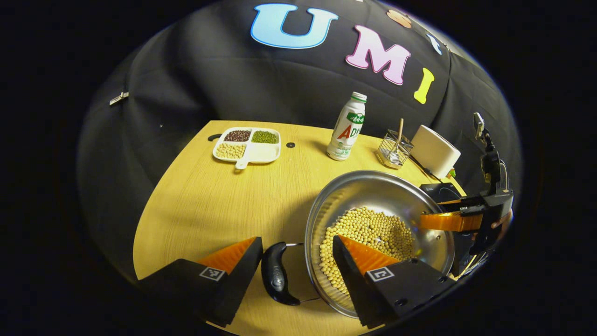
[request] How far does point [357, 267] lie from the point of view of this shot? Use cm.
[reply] It's 8.2 centimetres away.
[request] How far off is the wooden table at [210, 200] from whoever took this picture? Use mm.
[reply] Close to 214 millimetres.
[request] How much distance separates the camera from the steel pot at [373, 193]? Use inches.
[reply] Approximately 10.3 inches.
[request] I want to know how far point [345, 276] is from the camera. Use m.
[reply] Point [345, 276] sits about 0.087 metres away.
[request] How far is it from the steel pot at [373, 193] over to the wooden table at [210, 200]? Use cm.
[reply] About 29.6 centimetres.
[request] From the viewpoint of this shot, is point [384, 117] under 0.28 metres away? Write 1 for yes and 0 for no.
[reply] 0
